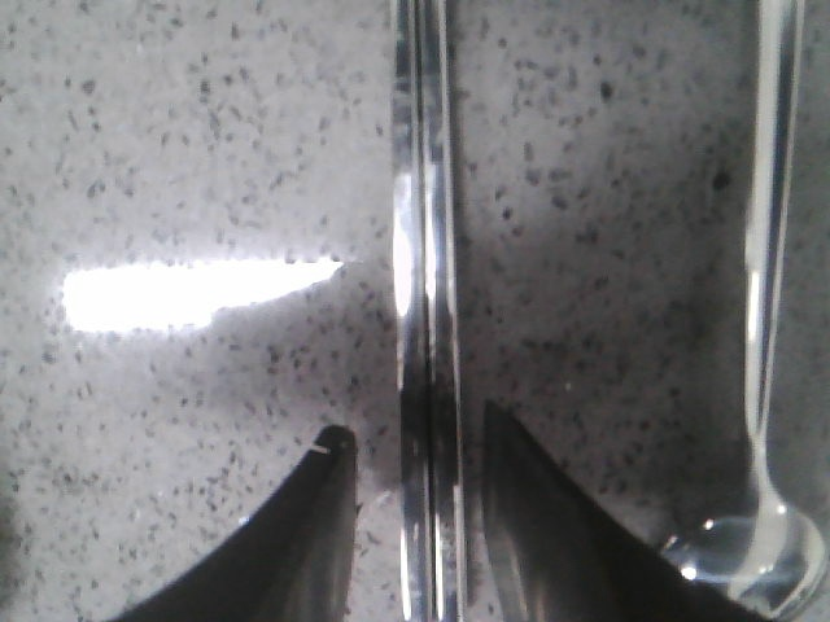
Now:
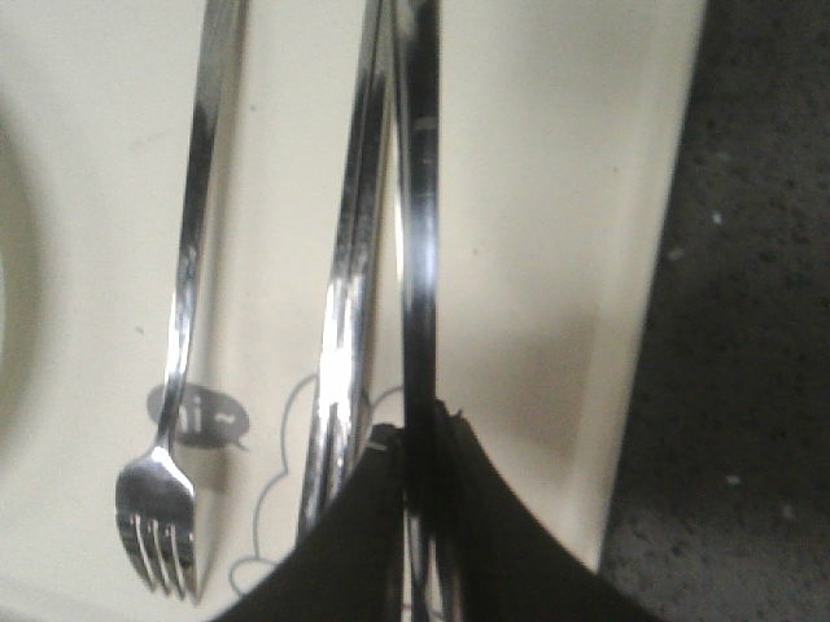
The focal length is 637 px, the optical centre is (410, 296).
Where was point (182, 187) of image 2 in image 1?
out of view
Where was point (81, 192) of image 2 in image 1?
out of view
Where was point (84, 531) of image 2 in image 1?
out of view
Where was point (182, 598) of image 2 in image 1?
out of view
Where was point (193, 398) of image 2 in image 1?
out of view
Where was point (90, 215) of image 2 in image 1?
out of view
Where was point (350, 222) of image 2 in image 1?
out of view
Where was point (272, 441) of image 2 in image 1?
out of view
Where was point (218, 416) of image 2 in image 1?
out of view
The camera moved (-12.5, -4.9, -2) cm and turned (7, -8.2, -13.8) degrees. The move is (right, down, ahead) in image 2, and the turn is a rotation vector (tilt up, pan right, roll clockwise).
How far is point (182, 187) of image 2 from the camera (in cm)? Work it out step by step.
Same point in image 1: out of view, so can't triangulate
Depth by eye ≈ 17.9 cm
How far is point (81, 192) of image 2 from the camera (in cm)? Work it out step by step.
Same point in image 1: out of view, so can't triangulate
Depth by eye ≈ 18.5 cm
